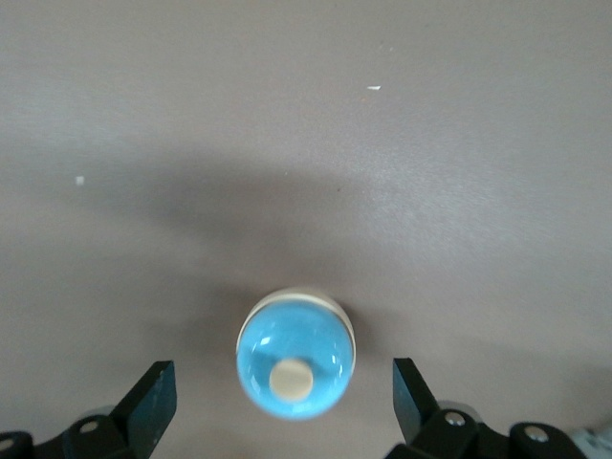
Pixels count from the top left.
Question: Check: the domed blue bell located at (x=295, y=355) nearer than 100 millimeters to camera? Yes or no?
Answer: no

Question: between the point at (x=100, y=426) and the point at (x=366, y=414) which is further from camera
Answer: the point at (x=366, y=414)

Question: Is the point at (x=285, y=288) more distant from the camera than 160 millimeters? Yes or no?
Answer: yes

